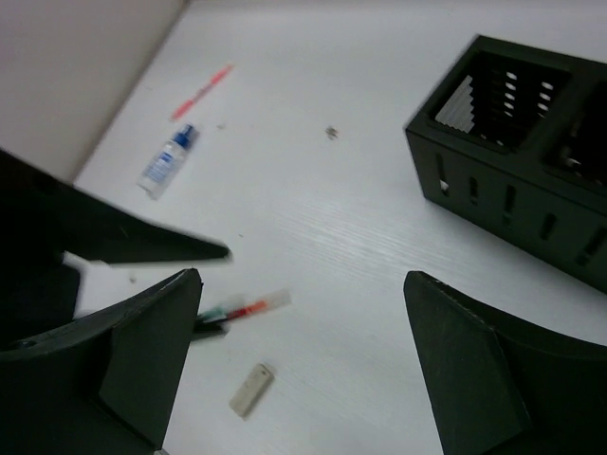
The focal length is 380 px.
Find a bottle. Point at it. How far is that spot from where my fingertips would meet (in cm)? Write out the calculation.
Where the fingertips would meet: at (300, 278), depth ≈ 14.9 cm
Bottle: at (165, 165), depth ≈ 58.7 cm
Ahead = object depth − fingertip depth = 58.7 − 14.9 = 43.8 cm
Right of the fingertips ≈ -21.2 cm
Down from the fingertips ≈ -11.6 cm
Distance = √(ahead² + right² + down²) = √(43.8² + (-21.2)² + (-11.6)²) = 50.0 cm
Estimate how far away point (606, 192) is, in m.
0.228
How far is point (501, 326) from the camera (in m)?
0.086
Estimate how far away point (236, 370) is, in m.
0.422
